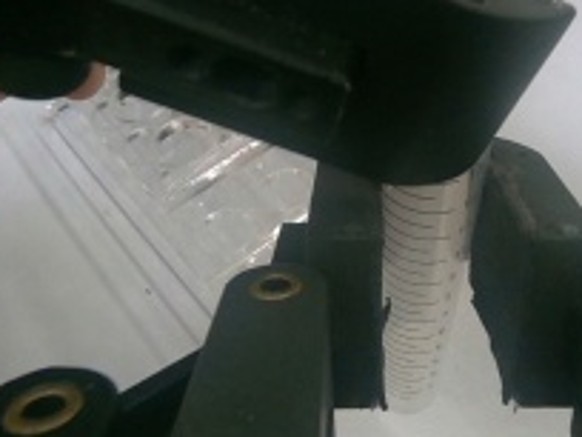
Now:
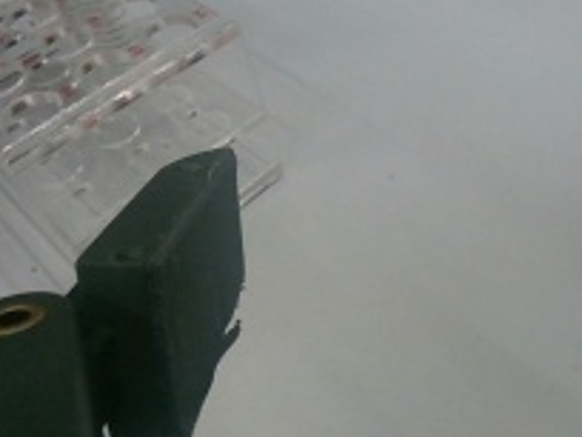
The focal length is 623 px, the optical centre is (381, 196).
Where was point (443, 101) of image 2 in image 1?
[580, 140]
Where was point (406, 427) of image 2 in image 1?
out of view
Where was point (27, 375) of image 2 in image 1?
on the gripper
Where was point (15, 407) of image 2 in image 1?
on the gripper
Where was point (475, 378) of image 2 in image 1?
out of view
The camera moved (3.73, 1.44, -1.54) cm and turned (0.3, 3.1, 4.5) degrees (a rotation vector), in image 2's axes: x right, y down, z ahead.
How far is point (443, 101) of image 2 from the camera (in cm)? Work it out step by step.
In image 1: (580, 140)
Lens distortion: small
Corrected for the turn = (580, 140) rotated by (-0.3, -3.1, -4.5) degrees = (539, 130)
Disparity in x = 539 - 443 = 96 px
Pixels from centre = 539 - 381 = 158 px
Depth = (focal length × move right - pixels from centre × move ahead) / disparity = (623 × 3.73 - 158 × (-1.54)) / 96 = (2323.79 - (-243.32)) / 96 = 2567.11 / 96 = 26.7 cm
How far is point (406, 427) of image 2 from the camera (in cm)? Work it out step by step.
In image 1: out of view, so can't triangulate
Depth ≈ 18.1 cm
